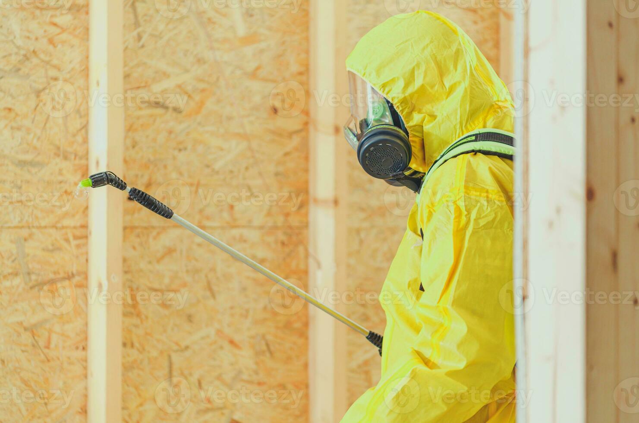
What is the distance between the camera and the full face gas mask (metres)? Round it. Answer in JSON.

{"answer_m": 1.5}

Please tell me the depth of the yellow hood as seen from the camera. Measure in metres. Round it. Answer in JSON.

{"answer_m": 1.5}

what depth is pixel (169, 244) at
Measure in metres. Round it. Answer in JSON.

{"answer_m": 1.9}

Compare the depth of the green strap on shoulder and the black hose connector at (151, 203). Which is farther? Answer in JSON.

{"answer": "black hose connector"}

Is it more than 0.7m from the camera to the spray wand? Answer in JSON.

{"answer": true}

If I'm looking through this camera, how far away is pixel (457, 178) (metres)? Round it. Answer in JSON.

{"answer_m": 1.3}

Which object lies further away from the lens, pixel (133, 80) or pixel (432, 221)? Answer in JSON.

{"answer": "pixel (133, 80)"}

